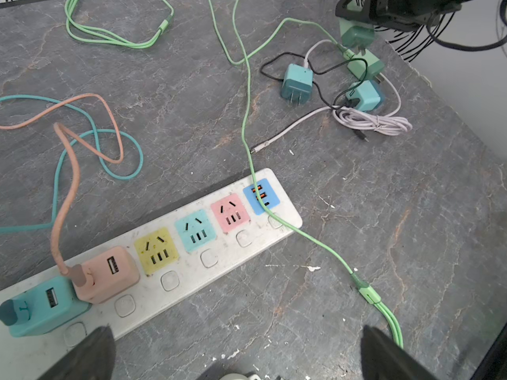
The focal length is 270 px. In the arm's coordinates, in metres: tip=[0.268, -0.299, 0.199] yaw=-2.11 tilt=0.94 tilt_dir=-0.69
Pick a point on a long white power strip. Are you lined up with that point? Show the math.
Long white power strip: at (246, 231)
Going straight down, the gripper lands at: (195, 332)
Offset right in the image ≈ 0.046 m
Offset up in the image ≈ 0.090 m
Image right, in the arm's axes = (cos(yaw), sin(yaw)) = (cos(-2.11), sin(-2.11)) = (-0.513, -0.858)
Image up, in the arm's axes = (-sin(yaw), cos(yaw)) = (0.858, -0.513)
Move = offset right × image right + offset up × image up = 0.046 × (-0.513, -0.858) + 0.090 × (0.858, -0.513) = (0.054, -0.086) m
Goal = tip + move = (0.268, -0.299) + (0.054, -0.086) = (0.322, -0.385) m
Length of the move = √(0.054² + (-0.086)²) = 0.102 m
Lined up (within 0.02 m)? 0.102 ≥ 0.02, so no
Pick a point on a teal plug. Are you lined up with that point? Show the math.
Teal plug: at (368, 96)
Going straight down, the gripper lands at: (195, 332)
Offset right in the image ≈ 0.245 m
Offset up in the image ≈ 0.303 m
Image right, in the arm's axes = (cos(yaw), sin(yaw)) = (cos(-2.11), sin(-2.11)) = (-0.513, -0.858)
Image up, in the arm's axes = (-sin(yaw), cos(yaw)) = (0.858, -0.513)
Move = offset right × image right + offset up × image up = 0.245 × (-0.513, -0.858) + 0.303 × (0.858, -0.513) = (0.134, -0.366) m
Goal = tip + move = (0.268, -0.299) + (0.134, -0.366) = (0.402, -0.665) m
Length of the move = √(0.134² + (-0.366)²) = 0.390 m
Lined up (within 0.02 m)? 0.390 ≥ 0.02, so no
